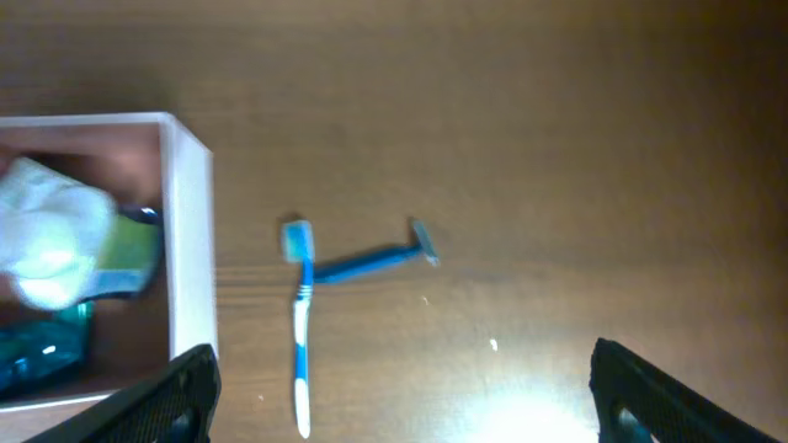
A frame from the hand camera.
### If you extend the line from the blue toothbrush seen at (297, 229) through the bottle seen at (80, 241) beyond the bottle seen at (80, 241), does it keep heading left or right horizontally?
left

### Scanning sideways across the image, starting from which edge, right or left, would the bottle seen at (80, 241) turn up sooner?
left

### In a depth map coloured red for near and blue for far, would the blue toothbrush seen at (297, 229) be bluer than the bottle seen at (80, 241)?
yes

